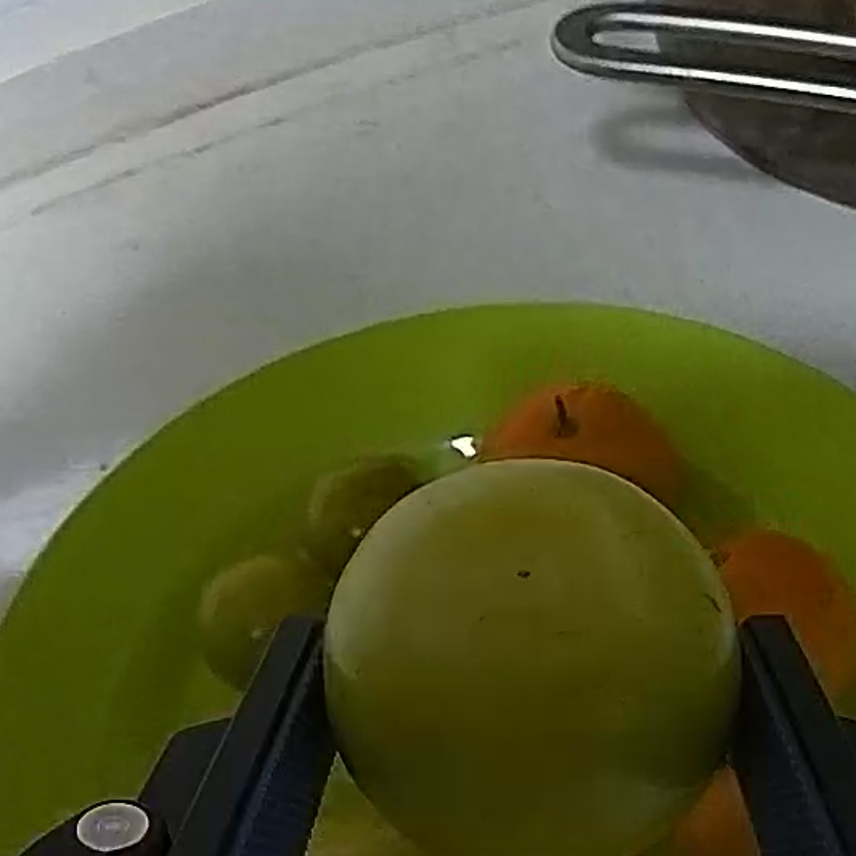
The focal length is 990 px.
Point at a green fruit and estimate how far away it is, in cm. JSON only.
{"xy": [530, 639], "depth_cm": 9.2}
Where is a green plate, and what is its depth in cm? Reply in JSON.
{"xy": [824, 466], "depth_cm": 20.8}
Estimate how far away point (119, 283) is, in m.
0.303
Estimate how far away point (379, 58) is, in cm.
37.8
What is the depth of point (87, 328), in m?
0.291
